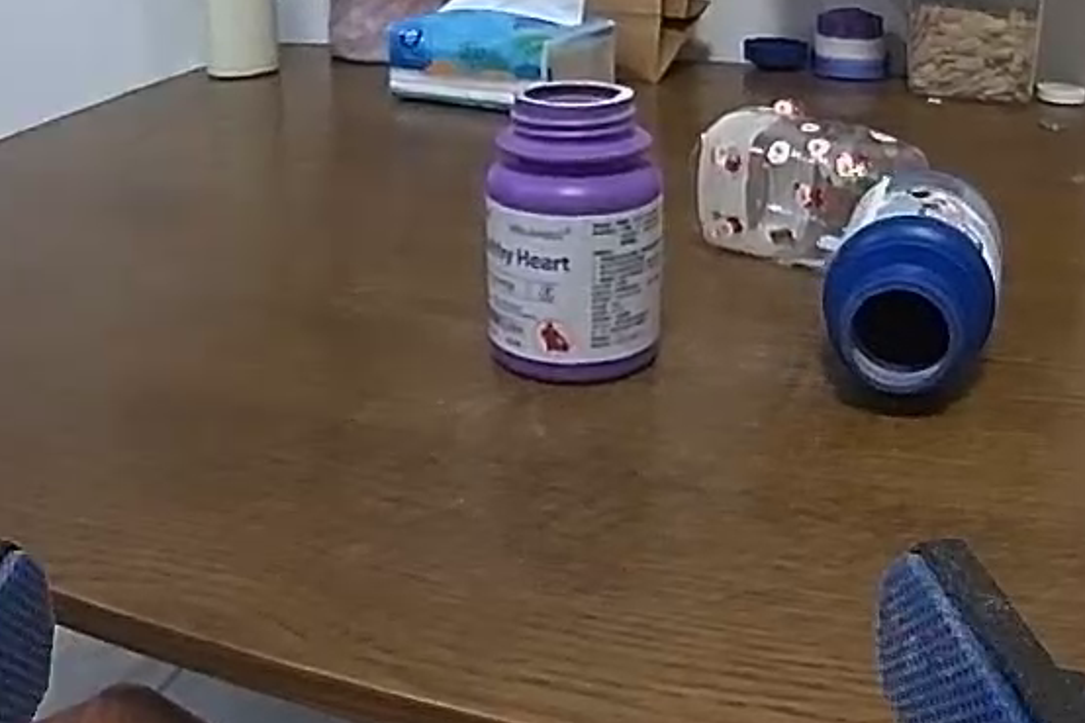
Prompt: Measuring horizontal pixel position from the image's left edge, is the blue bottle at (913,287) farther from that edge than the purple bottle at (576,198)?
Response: yes

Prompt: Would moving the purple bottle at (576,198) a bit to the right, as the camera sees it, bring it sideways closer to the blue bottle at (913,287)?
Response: yes

